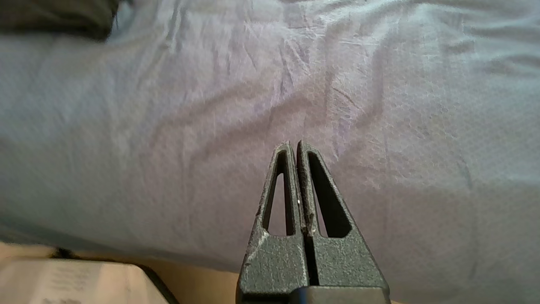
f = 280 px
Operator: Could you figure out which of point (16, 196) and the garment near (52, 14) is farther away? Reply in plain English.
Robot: The garment near (52, 14) is the farther one.
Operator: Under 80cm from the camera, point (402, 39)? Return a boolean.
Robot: true
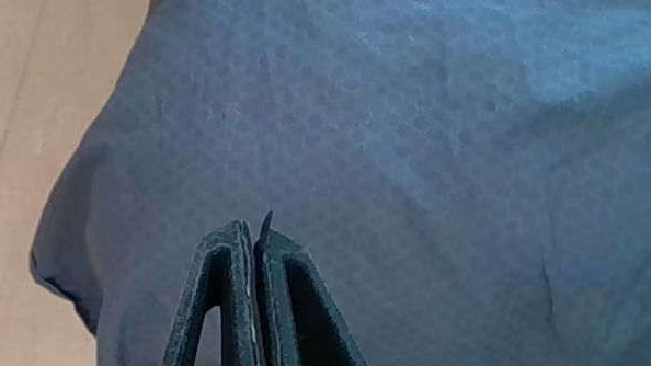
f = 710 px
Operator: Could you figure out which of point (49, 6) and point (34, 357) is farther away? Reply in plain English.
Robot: Point (49, 6) is the farther one.
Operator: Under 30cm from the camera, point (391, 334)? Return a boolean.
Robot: false
